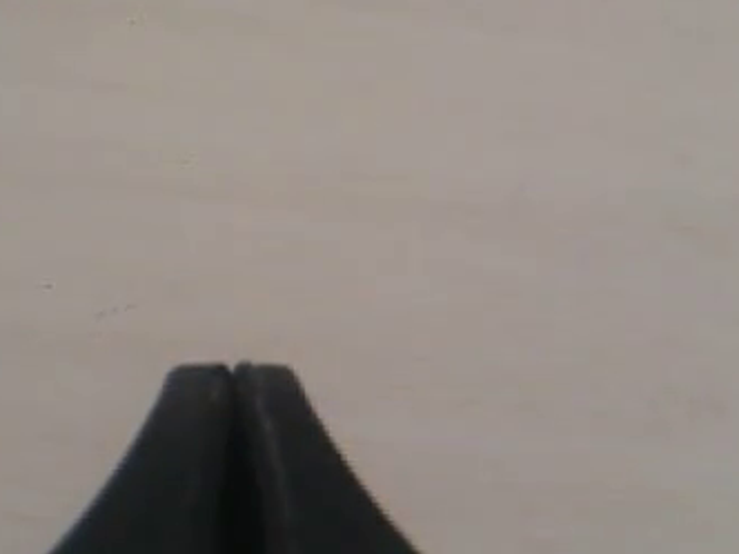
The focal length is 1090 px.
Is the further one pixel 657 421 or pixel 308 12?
pixel 308 12

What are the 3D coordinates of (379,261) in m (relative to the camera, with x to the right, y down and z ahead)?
(0.004, -0.006, 0.419)

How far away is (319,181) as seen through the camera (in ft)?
1.480

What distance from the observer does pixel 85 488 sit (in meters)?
0.316

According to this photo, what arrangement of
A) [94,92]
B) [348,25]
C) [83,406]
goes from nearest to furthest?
[83,406], [94,92], [348,25]

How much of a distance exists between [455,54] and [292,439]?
47.8 centimetres

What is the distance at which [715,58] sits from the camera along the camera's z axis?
60.5 centimetres

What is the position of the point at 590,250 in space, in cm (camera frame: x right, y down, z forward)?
(8.7, -1.1, 45.2)

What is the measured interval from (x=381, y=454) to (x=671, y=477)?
3.62 inches

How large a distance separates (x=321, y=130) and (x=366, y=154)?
2.4 cm

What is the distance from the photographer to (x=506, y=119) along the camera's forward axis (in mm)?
518

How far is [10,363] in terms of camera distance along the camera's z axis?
0.344 metres

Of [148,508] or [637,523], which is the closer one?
[148,508]

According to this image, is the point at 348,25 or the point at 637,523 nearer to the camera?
the point at 637,523

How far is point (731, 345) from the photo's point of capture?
1.394 ft

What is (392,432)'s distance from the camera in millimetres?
358

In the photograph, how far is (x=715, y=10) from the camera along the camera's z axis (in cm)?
65.7

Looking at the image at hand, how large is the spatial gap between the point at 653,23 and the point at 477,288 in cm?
28.1

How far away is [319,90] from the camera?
50.6cm

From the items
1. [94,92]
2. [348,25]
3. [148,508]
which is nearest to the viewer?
[148,508]

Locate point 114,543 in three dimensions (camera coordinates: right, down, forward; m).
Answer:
(-0.019, 0.019, 0.081)

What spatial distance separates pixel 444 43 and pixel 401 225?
162 millimetres

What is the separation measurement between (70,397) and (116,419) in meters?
0.017
